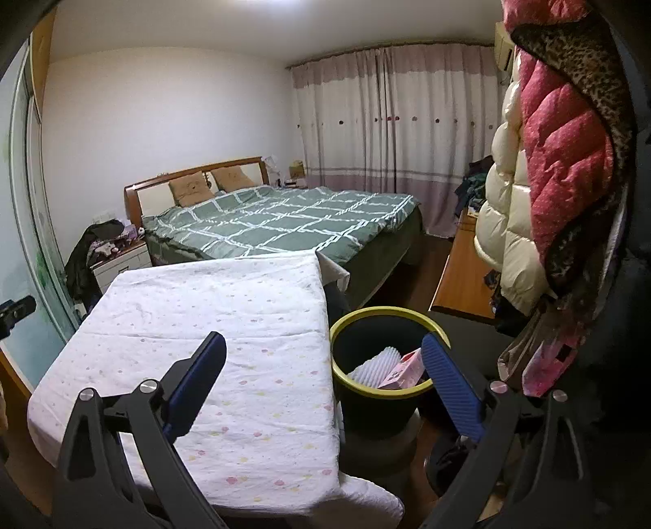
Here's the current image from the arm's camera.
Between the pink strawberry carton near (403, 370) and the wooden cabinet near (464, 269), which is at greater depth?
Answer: The wooden cabinet
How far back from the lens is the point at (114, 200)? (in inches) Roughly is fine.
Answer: 70 inches
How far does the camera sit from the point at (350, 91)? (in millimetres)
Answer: 2791 millimetres
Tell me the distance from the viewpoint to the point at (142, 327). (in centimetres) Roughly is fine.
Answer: 41 centimetres
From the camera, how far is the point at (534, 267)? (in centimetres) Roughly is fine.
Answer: 30 centimetres
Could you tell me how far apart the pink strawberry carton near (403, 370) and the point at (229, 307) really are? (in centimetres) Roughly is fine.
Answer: 36 centimetres
